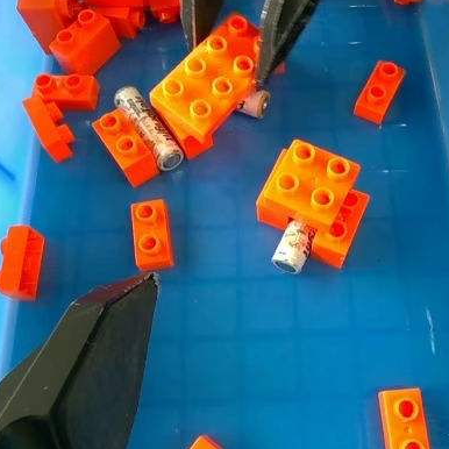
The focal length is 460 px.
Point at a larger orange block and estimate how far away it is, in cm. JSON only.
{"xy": [23, 244], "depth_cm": 19.4}
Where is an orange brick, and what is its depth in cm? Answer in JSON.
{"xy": [401, 405], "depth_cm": 17.8}
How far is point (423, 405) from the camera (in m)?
0.186
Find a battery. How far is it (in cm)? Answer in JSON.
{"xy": [169, 154], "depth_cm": 21.2}
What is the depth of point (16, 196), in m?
0.209
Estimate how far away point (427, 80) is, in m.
0.234
